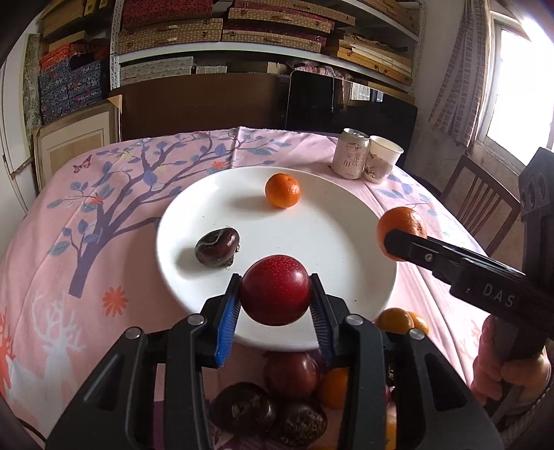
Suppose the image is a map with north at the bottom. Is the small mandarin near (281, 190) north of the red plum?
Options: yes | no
no
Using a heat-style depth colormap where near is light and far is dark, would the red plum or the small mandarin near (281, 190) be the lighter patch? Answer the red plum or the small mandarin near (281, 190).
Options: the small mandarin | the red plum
the red plum
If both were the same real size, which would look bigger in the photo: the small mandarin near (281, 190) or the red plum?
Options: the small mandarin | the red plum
the red plum
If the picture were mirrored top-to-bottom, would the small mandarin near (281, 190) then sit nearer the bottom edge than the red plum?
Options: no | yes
yes
